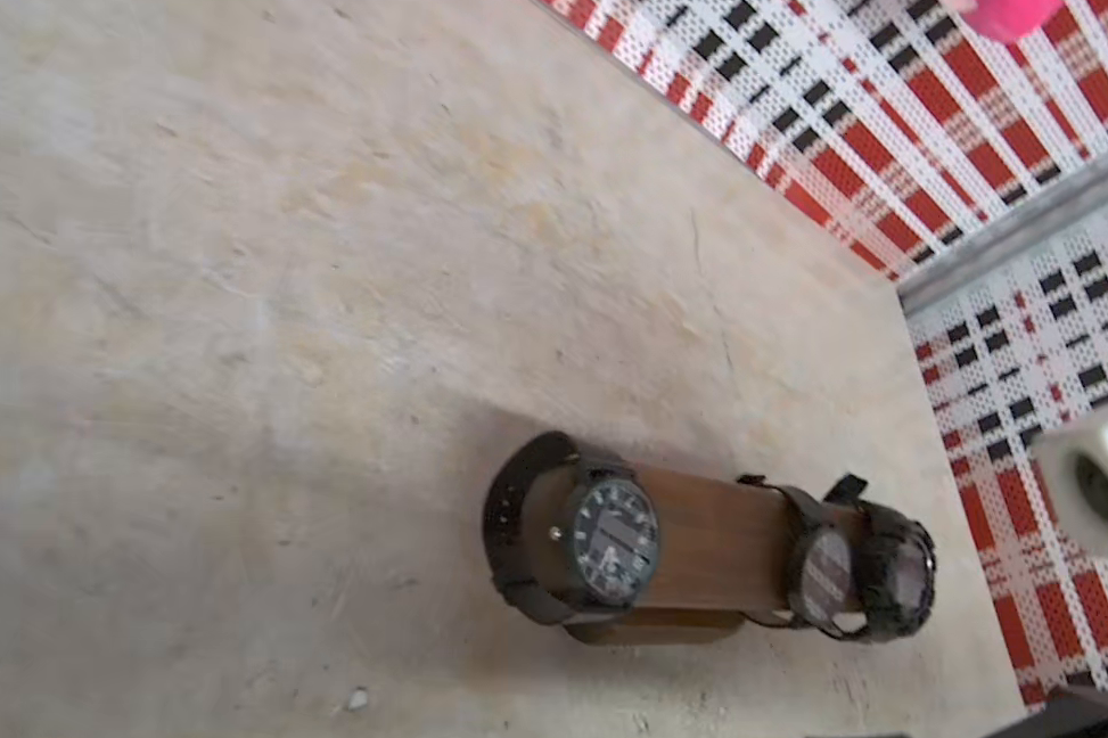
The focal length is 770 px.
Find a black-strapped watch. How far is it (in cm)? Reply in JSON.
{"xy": [571, 519], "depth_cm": 24.5}
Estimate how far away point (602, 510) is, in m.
0.253
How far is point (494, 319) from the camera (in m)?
0.391
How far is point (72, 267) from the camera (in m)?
0.259
